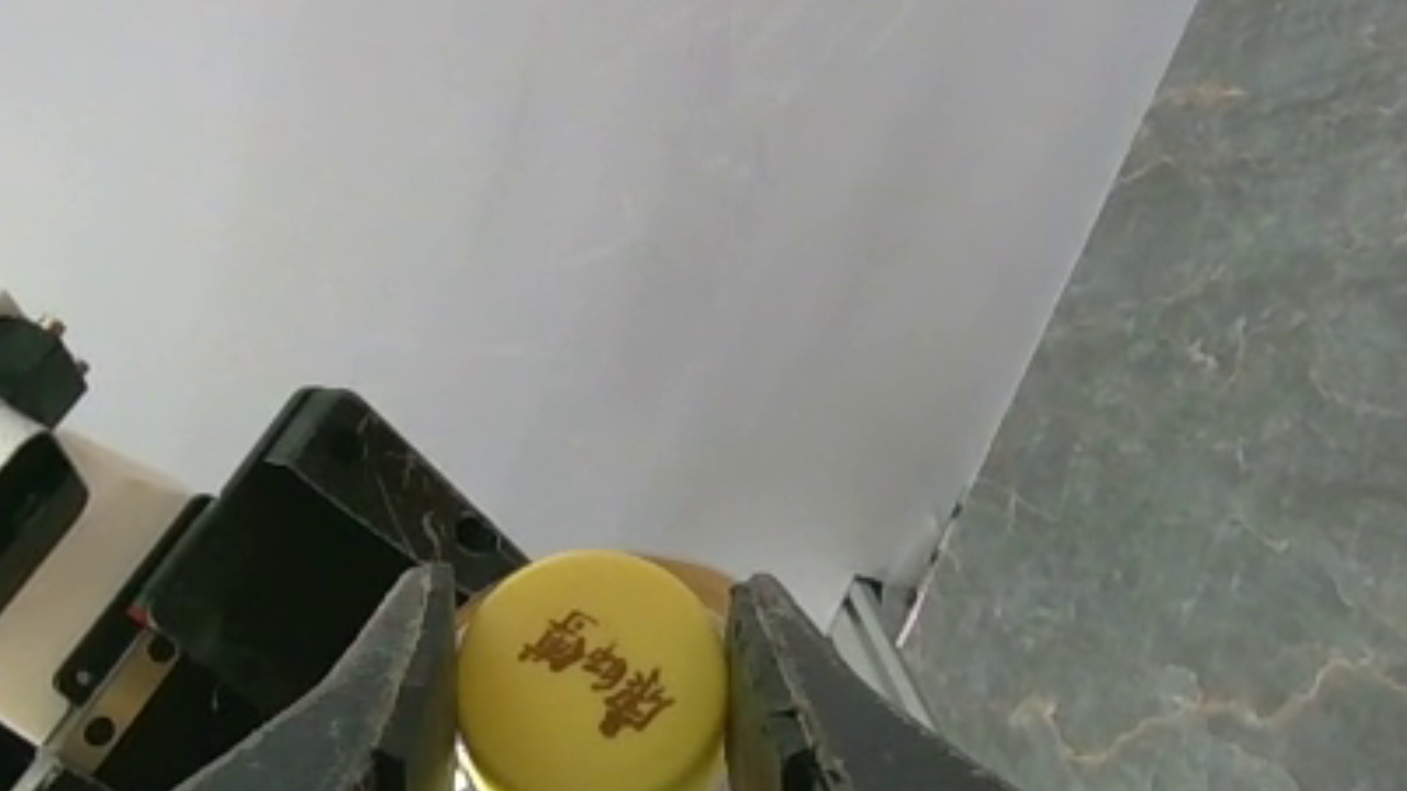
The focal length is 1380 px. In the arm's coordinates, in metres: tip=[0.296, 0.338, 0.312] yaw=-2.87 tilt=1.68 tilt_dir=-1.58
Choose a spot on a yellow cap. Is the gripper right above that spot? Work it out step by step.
Yellow cap: at (589, 656)
Where the gripper would land: right of the image
Gap right in the image ≈ 0.010 m (measured in the arm's xy plane; from this camera angle, the point appears left of the landing spot)
Gap up in the image ≈ -0.020 m
Image right, in the arm's axes = (cos(yaw), sin(yaw)) = (cos(-2.87), sin(-2.87)) = (-0.963, -0.268)
Image up, in the arm's axes = (-sin(yaw), cos(yaw)) = (0.268, -0.963)
Move = gap right × image right + gap up × image up = 0.010 × (-0.963, -0.268) + (-0.020) × (0.268, -0.963) = (-0.015, 0.017) m
Goal = tip + move = (0.296, 0.338) + (-0.015, 0.017) = (0.281, 0.355) m
Distance to move = √((-0.015)² + 0.017²) = 0.023 m
Lined up (within 0.02 m)? 0.023 ≥ 0.02, so no
